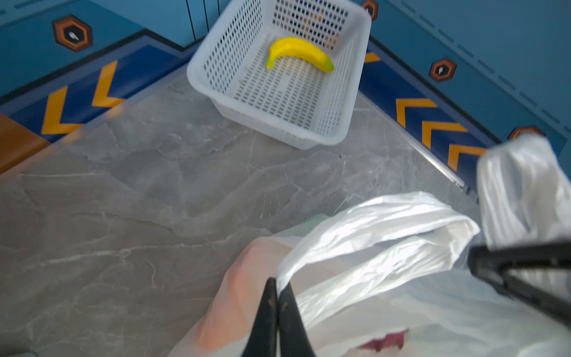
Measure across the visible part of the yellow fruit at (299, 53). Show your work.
Physical size: about 13.4 cm
Edge pixels: (269, 52), (327, 55)
Size in the image = sqrt((327 - 269)^2 + (55 - 52)^2) = 58 px
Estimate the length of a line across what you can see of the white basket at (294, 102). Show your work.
Physical size: about 27.2 cm
Edge pixels: (201, 44), (358, 83)
Size in the image = sqrt((358 - 201)^2 + (83 - 44)^2) = 162 px
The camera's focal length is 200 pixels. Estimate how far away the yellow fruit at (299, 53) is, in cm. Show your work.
Distance = focal length * physical size / size in the image = 200 * 13.4 / 58 = 46.2 cm
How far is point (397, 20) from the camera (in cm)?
41.2
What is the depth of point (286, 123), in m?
0.301
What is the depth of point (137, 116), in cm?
37.5
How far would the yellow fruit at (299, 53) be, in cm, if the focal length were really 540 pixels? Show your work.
Distance = focal length * physical size / size in the image = 540 * 13.4 / 58 = 124.8 cm
